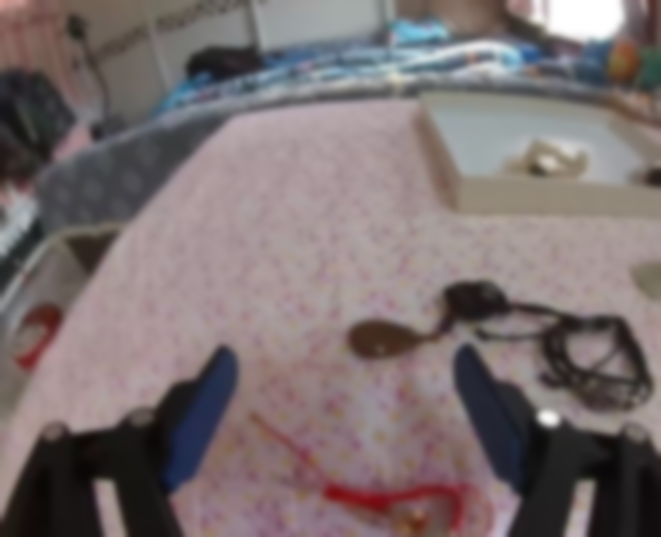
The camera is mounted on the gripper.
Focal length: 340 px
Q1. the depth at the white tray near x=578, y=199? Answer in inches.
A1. 8.6

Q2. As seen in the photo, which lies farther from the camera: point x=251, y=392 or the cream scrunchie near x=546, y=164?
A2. cream scrunchie near x=546, y=164

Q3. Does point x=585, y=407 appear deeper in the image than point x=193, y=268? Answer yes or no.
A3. No

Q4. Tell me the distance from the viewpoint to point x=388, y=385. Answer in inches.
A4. 6.2

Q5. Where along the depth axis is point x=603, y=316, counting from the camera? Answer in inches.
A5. 5.9

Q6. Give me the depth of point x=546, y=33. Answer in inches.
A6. 52.8

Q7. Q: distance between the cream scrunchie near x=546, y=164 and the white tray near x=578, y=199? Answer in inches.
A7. 2.0

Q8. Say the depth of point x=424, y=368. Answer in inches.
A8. 6.3

